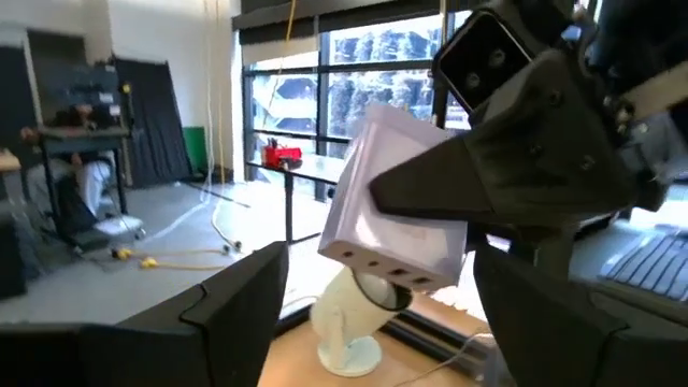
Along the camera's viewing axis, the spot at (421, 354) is 0.59 m out.
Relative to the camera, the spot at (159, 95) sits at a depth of 4.41 m.
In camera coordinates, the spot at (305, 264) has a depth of 2.78 m.
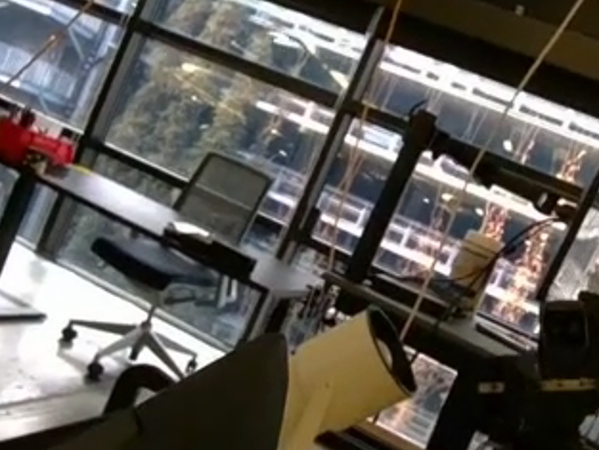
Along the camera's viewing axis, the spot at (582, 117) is 3.23 m out.
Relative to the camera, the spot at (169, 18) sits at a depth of 4.15 m.
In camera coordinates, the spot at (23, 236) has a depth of 4.25 m.
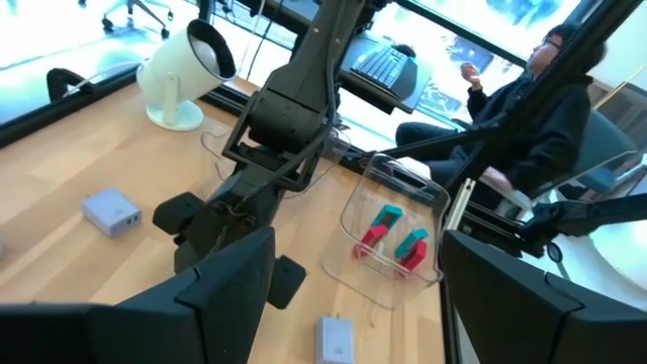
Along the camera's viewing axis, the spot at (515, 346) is 0.07 m out.
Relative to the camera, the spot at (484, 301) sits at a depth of 0.08 m.
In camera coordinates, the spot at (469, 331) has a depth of 0.09 m.
